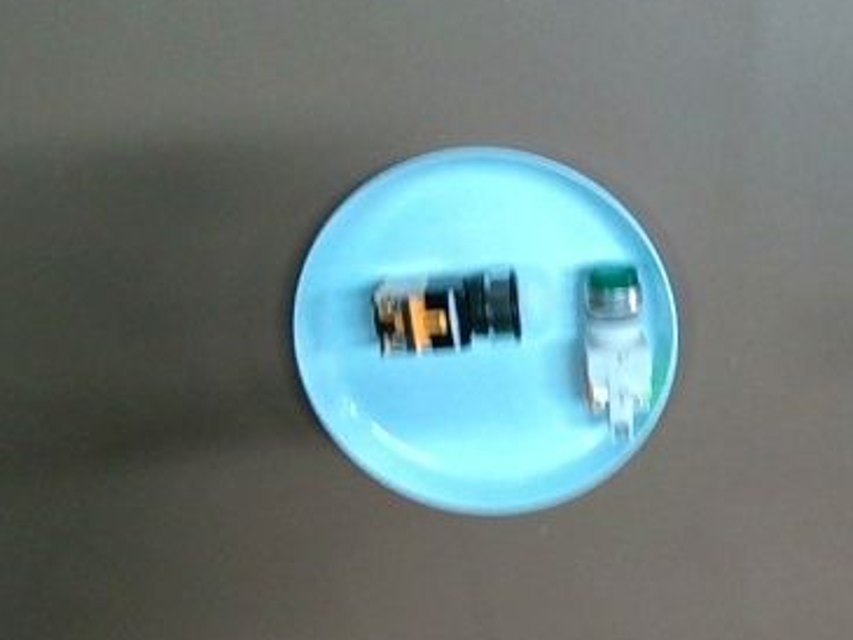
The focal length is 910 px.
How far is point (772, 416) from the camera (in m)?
0.477
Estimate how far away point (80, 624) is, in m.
0.520
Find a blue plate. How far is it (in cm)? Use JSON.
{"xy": [480, 430], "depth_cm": 47.1}
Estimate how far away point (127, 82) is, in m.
0.398
